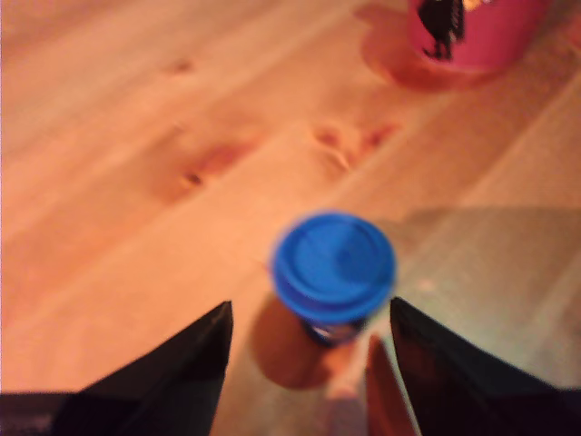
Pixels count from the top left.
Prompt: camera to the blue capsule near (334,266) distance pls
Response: 4.5 in.

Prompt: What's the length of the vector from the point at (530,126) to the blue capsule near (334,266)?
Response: 5.8 in.

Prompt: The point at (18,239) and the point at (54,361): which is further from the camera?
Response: The point at (18,239).

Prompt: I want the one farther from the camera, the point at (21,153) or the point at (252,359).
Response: The point at (21,153).

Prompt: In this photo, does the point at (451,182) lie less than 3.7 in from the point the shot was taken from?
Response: Nope.

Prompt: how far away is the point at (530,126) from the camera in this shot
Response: 7.9 in.

